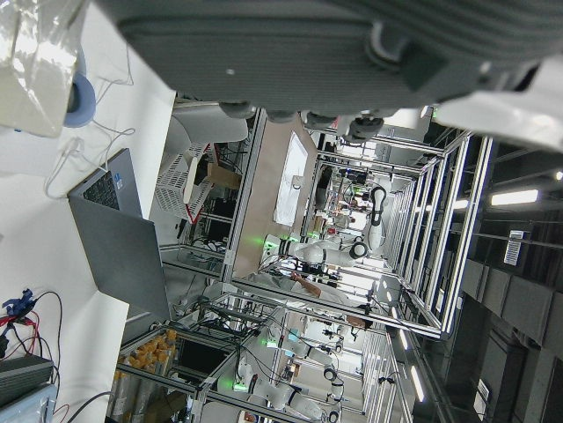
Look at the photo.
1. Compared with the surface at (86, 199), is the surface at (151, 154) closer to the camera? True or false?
false
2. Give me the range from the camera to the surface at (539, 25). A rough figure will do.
7 centimeters
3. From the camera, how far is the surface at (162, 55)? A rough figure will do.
9 centimeters
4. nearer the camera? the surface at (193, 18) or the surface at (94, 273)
the surface at (193, 18)
